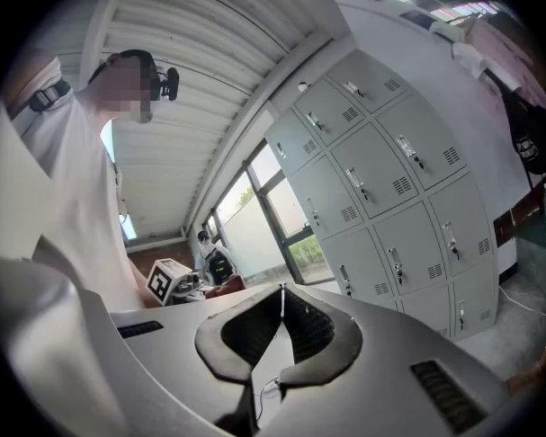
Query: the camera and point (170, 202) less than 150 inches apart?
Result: yes
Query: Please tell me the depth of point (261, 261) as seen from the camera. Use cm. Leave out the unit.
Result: 217.4
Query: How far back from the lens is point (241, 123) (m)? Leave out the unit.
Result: 1.537
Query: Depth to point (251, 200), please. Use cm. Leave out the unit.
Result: 214.4
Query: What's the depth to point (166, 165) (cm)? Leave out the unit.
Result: 178.0
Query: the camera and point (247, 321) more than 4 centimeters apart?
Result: yes
